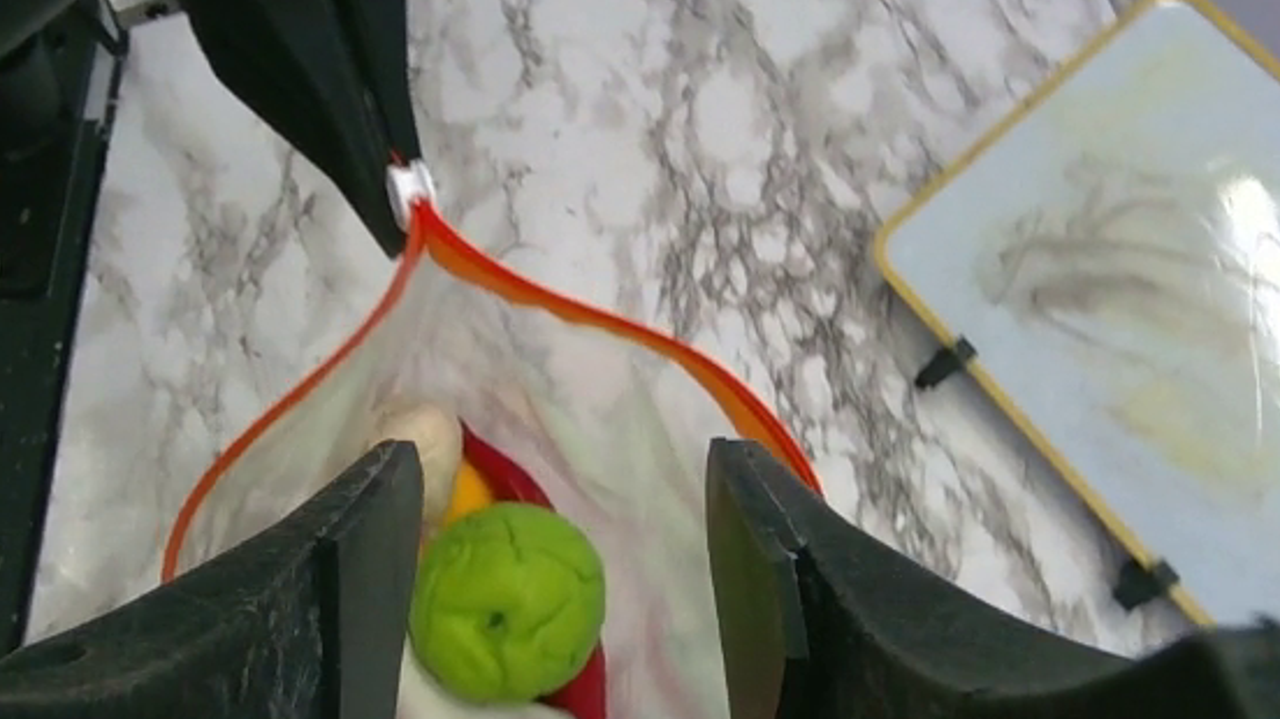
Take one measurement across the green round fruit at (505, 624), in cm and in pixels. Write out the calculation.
Physical size ~ 6.3 cm
Edge pixels: (497, 702), (520, 504)
Size in pixels = sqrt((520 - 497)**2 + (702 - 504)**2) = 199 px
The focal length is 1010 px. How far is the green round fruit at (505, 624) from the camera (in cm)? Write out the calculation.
Depth = focal length * physical size / size in pixels = 1010 * 6.3 / 199 = 32.0 cm
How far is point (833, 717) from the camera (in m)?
0.076
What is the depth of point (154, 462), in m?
0.439
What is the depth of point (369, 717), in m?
0.112
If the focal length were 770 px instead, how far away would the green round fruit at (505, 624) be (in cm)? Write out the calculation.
Depth = focal length * physical size / size in pixels = 770 * 6.3 / 199 = 24.4 cm
